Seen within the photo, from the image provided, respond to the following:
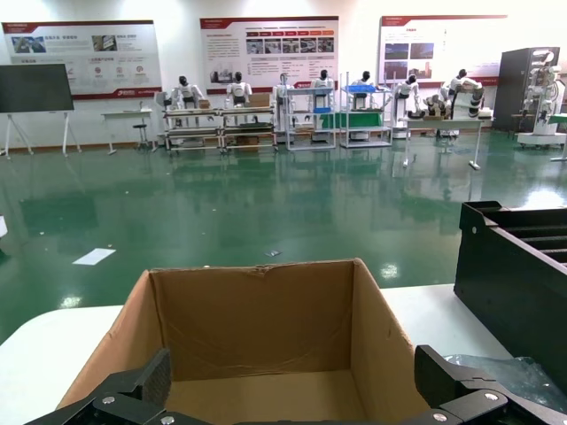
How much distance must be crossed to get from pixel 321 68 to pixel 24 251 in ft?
18.478

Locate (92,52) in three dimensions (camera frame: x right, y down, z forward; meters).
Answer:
(-3.302, -2.771, 6.023)

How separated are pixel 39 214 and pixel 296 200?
2.651 meters

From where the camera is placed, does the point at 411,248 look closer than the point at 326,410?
No

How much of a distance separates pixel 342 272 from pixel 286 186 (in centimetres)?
377.2

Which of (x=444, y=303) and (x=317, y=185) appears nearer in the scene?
(x=444, y=303)

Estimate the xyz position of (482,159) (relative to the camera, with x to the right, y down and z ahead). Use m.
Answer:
(2.897, -0.735, 4.967)

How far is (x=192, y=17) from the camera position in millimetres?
6102

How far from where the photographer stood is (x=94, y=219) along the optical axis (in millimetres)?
3352

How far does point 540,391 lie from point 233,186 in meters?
3.974

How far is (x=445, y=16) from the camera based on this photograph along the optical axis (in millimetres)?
6403

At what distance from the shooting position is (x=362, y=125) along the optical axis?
236.24 inches

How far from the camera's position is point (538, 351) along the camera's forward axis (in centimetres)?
40.6

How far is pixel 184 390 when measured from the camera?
41.8 centimetres

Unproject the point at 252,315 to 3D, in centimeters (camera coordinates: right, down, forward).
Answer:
(-3.3, 12.3, 40.7)

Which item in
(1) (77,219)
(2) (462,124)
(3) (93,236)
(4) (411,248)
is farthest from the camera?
(2) (462,124)

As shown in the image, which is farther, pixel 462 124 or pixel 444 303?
pixel 462 124

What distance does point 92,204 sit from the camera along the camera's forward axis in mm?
3757

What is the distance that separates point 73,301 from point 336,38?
6.182m

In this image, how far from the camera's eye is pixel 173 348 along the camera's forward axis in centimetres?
41.6

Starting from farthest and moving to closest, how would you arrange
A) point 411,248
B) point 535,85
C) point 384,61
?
1. point 384,61
2. point 535,85
3. point 411,248

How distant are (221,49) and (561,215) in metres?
6.648

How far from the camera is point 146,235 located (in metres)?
2.964
